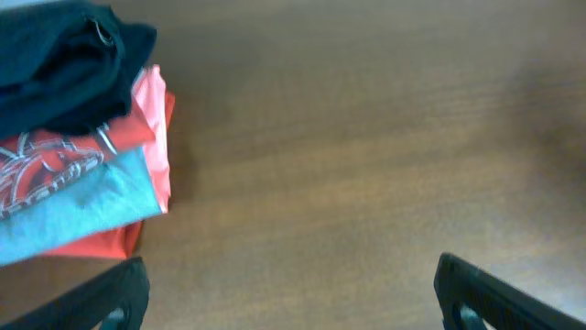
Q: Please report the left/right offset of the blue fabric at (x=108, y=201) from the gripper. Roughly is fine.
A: Left by 7 inches.
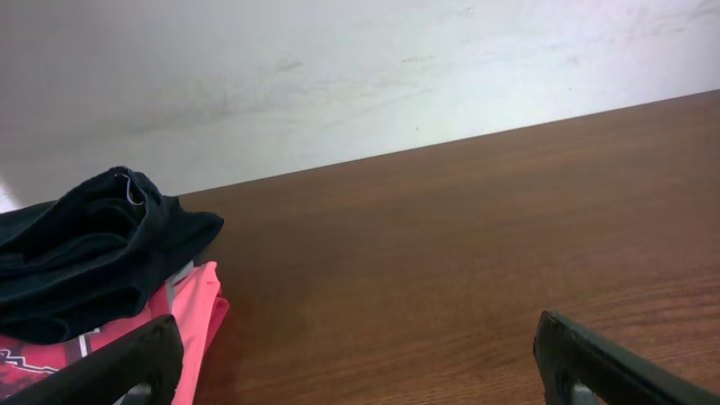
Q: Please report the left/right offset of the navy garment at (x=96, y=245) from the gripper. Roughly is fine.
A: Left by 6 inches.
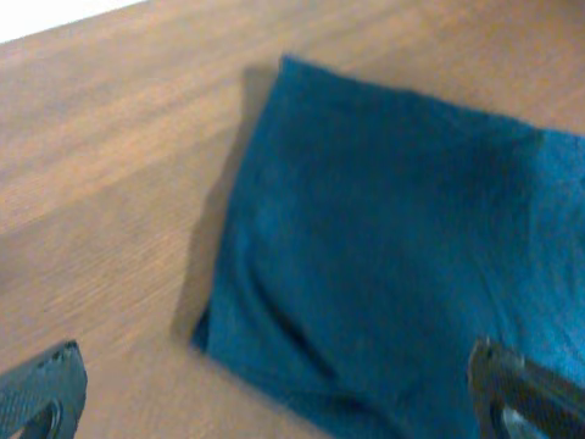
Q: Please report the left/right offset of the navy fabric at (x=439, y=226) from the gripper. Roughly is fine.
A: Right by 5 inches.
